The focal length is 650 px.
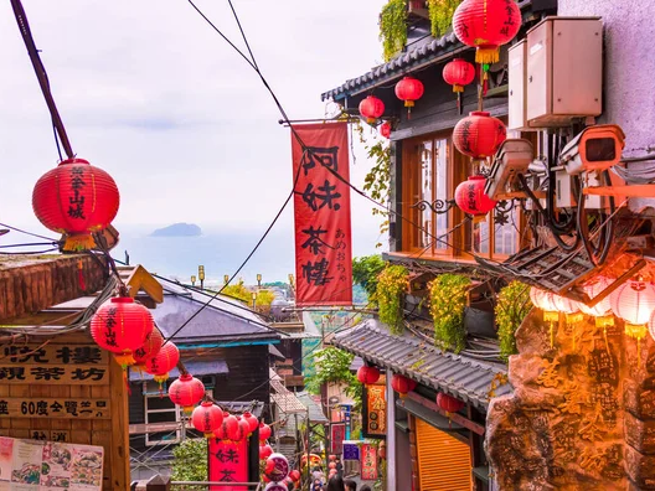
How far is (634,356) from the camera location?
25.7 ft

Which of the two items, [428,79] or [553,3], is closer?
[553,3]

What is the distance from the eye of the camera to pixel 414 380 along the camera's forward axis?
1395 centimetres

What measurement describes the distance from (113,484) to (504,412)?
18.9 feet

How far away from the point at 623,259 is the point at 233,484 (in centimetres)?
1160

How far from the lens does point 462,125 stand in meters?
9.74

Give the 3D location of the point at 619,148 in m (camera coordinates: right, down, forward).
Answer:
(2.44, -0.81, 5.44)

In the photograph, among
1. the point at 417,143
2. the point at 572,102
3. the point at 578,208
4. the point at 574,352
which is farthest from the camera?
the point at 417,143

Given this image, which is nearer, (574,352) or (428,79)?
(574,352)

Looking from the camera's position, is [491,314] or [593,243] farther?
[491,314]

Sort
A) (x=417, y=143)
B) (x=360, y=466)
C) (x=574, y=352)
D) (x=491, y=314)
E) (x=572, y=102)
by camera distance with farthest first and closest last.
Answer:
(x=360, y=466)
(x=417, y=143)
(x=491, y=314)
(x=574, y=352)
(x=572, y=102)

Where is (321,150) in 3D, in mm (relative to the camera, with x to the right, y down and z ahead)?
(-109, -1859, 12790)

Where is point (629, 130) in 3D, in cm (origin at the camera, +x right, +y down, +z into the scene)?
(309, -117, 666)

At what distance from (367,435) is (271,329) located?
7.14 metres

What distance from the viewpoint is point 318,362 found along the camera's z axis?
30.6m

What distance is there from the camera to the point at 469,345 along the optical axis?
1258 centimetres

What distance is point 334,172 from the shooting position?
11937 millimetres

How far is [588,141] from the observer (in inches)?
213

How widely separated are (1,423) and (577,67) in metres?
9.15

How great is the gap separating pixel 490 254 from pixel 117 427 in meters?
6.94

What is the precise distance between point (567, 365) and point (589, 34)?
4.16 metres

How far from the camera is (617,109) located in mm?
6957

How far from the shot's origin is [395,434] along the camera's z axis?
16494 mm
